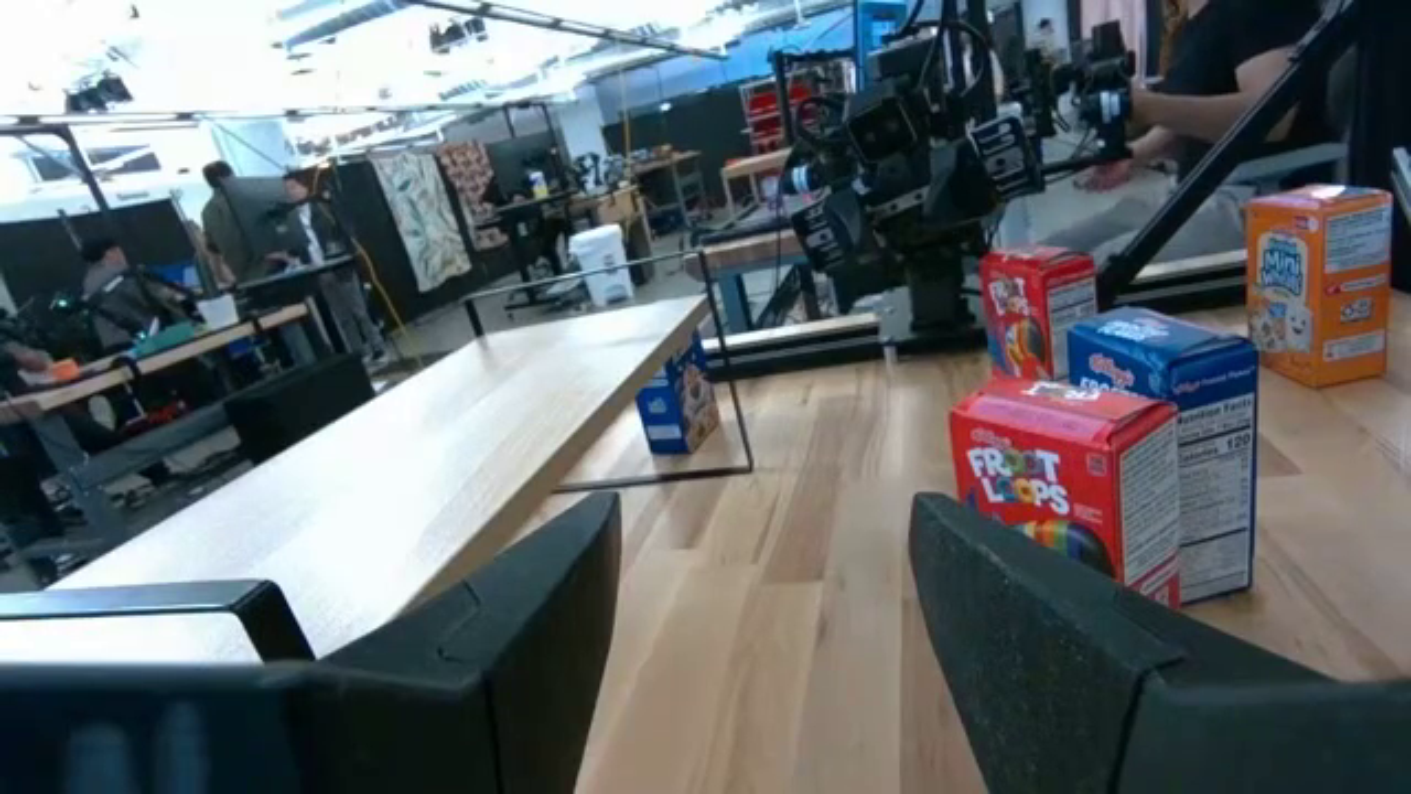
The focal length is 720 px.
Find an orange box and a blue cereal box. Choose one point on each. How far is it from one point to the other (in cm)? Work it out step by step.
Orange box: at (1319, 228), depth ≈ 44.5 cm
Blue cereal box: at (1143, 353), depth ≈ 30.2 cm
Offset in the image plane ≈ 21.9 cm
Depth offset = 44.5 − 30.2 = 14.3 cm
Straight-line distance = √(offset in the image plane² + depth offset²) = √(21.9² + 14.3²) = 26.2 cm
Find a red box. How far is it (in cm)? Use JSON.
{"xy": [1061, 448], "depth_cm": 26.1}
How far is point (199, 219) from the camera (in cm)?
384.1
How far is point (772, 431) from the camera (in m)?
0.641
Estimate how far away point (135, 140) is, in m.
4.060
